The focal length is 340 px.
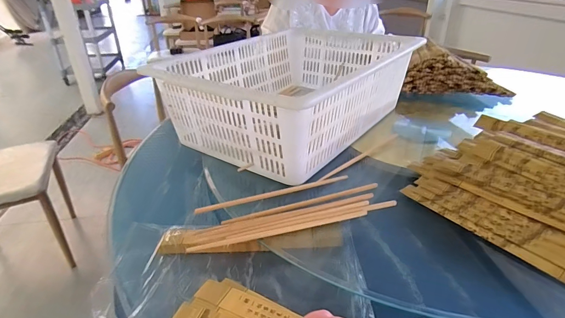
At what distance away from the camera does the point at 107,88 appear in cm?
116.8

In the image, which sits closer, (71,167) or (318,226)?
(318,226)

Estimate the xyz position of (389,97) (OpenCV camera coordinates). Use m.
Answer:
(0.231, -0.133, 0.727)

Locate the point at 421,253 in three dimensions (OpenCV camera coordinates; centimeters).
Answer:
(19.0, 12.8, 46.0)

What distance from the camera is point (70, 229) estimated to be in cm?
152.6

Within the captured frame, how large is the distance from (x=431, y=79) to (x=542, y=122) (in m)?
0.312

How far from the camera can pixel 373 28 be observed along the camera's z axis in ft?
3.941

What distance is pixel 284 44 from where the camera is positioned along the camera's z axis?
87.5 cm

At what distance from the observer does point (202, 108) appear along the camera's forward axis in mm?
587

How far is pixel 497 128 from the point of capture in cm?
58.0

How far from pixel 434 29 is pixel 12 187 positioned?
2.312 metres

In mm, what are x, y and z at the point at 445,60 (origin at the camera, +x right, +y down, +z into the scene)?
(397, -242, 825)

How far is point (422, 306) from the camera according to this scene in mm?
396

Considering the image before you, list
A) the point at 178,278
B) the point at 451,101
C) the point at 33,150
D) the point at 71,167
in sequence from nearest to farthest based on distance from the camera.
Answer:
1. the point at 178,278
2. the point at 451,101
3. the point at 33,150
4. the point at 71,167

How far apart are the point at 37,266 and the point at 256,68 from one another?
1.228 meters

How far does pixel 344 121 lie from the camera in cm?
59.1

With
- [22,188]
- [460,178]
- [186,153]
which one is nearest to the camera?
[460,178]

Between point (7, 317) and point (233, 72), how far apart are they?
3.945 ft

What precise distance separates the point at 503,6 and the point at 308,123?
1.903 m

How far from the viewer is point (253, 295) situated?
1.343 feet

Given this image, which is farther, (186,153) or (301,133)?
(186,153)

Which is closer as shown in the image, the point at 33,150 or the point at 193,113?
the point at 193,113

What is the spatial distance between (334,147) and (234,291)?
0.304m
